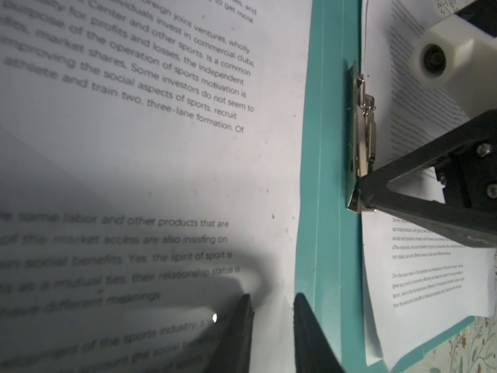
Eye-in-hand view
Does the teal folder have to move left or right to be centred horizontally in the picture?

left

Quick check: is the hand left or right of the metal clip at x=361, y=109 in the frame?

left

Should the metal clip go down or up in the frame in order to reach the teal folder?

down

